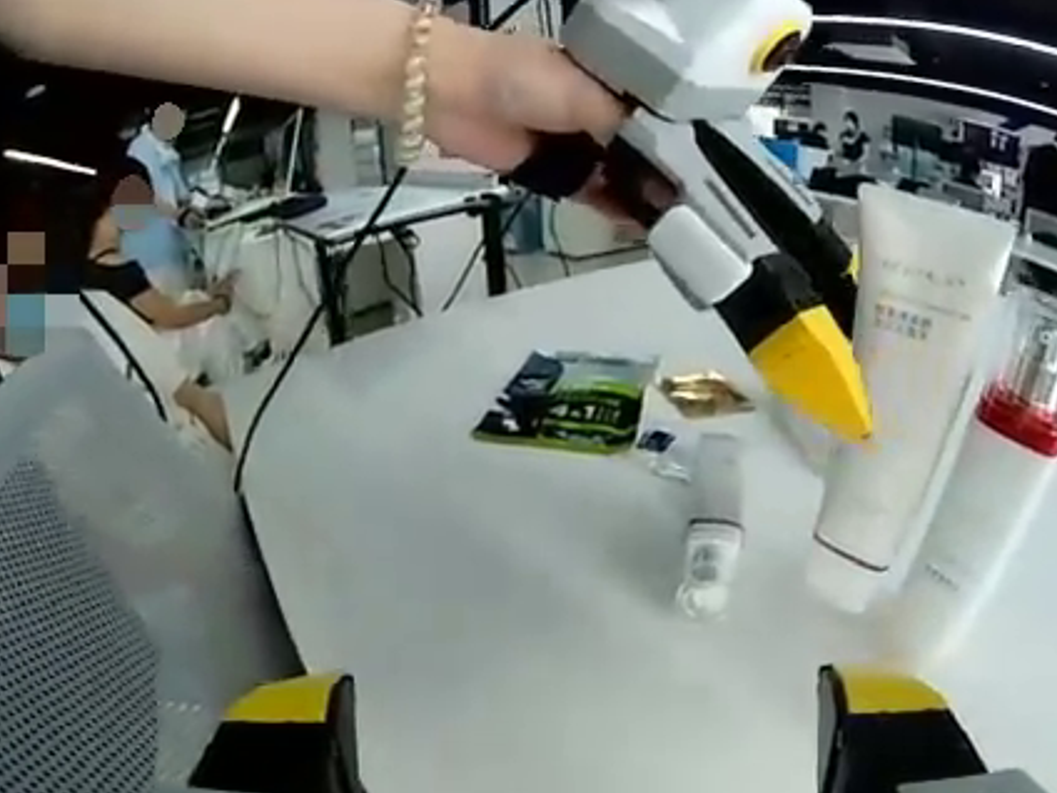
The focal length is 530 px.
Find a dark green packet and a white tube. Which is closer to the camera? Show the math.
Dark green packet: at (574, 400), depth: about 41.0 cm
White tube: at (906, 395), depth: about 17.5 cm
Compare the depths: 17.5 < 41.0
Closer to the camera: white tube
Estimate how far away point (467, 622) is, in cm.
23.8
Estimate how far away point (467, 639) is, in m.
0.23
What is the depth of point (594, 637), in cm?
23.0
